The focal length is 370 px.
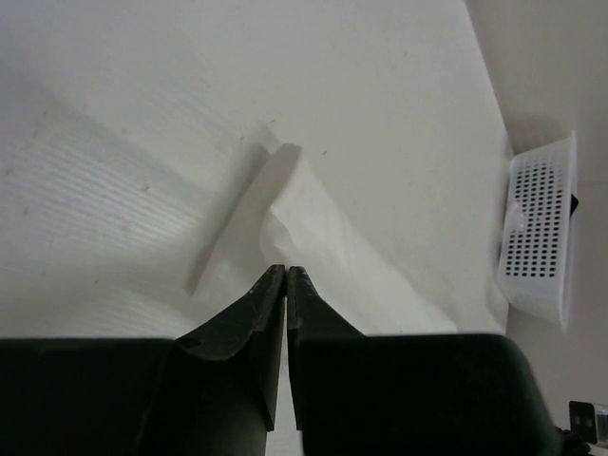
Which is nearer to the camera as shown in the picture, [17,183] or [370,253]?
[17,183]

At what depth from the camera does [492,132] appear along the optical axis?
0.632m

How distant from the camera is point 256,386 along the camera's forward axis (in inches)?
3.17

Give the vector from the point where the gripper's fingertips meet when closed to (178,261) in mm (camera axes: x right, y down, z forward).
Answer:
(-54, -3, 33)

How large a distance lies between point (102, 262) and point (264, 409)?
10.1 cm

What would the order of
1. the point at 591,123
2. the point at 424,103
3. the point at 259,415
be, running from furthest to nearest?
the point at 591,123, the point at 424,103, the point at 259,415

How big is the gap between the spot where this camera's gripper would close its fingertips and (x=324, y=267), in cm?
11.5

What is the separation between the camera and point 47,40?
0.138 meters

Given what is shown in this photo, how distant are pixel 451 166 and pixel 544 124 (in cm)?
37.8

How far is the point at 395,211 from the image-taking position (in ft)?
1.185

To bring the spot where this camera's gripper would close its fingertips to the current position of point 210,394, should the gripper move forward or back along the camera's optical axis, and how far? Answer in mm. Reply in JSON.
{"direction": "back", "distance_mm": 99}

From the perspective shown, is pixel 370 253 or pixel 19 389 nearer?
pixel 19 389

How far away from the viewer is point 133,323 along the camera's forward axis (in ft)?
0.546

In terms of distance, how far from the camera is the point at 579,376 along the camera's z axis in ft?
2.381

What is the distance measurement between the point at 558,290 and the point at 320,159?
53.4 cm

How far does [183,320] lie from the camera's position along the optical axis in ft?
0.610

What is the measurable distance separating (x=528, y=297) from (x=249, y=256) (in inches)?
24.96

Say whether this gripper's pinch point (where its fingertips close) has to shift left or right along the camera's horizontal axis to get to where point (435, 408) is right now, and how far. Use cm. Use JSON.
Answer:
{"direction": "right", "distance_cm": 1.6}

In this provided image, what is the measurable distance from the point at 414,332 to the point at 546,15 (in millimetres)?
480

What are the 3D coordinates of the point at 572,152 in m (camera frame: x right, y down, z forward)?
(0.499, -0.146, 0.663)

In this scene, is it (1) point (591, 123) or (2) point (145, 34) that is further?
(1) point (591, 123)

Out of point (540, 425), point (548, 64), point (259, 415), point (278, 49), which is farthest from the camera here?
point (548, 64)

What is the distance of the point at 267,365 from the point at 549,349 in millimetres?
884

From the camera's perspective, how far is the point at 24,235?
13.4 cm

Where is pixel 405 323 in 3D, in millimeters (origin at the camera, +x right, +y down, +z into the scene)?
(112, 93, 381)

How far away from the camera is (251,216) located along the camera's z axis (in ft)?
0.698

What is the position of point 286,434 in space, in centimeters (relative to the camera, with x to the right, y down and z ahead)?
(-0.7, 13.6, 24.9)
